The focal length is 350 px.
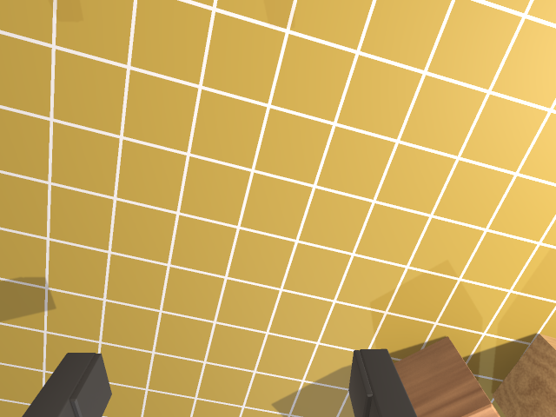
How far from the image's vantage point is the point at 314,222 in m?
0.208

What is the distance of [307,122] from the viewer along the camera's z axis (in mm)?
186

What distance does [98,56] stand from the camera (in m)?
0.173

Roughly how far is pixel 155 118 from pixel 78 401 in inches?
5.20

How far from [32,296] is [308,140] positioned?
0.650 ft

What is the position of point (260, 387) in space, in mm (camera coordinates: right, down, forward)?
(-13, 129, 256)

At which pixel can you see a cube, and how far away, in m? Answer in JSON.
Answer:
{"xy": [443, 383], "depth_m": 0.216}

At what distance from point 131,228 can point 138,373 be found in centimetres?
11.3

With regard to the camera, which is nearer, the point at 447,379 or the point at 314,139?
the point at 314,139

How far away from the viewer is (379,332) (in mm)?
239

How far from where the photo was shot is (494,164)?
0.196 meters

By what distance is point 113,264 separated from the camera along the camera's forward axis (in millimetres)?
217

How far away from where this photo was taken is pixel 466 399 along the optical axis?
202 mm

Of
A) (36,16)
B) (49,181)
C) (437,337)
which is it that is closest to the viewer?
(36,16)

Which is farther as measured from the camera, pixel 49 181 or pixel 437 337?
pixel 437 337

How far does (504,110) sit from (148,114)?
18.5 cm

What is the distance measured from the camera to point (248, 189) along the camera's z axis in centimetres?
20.0

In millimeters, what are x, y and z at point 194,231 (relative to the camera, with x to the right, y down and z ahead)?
(-49, 14, 209)
